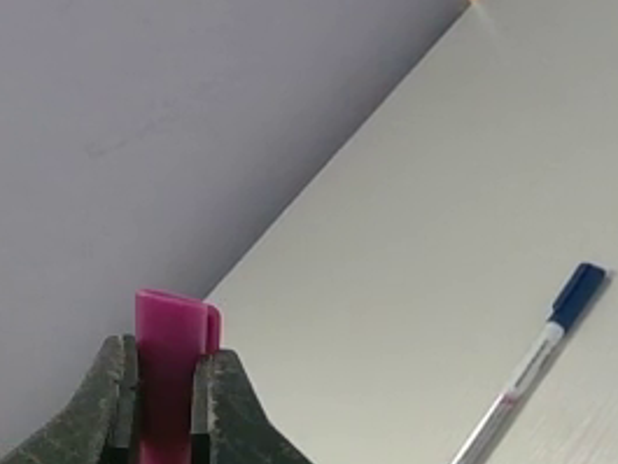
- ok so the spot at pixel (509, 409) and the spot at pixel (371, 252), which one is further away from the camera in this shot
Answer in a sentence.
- The more distant is the spot at pixel (371, 252).
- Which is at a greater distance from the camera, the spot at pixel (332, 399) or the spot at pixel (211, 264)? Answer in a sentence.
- That would be the spot at pixel (211, 264).
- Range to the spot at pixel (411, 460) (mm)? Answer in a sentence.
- I'd estimate 481 millimetres.
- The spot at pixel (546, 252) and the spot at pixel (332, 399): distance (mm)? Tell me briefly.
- Looks like 153 millimetres.
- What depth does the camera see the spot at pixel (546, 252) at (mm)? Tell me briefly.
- Roughly 541 millimetres.
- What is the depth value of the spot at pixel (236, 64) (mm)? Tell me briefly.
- Close to 831 millimetres.
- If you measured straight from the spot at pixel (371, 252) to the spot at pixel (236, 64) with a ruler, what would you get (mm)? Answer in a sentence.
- That's roughly 261 millimetres.
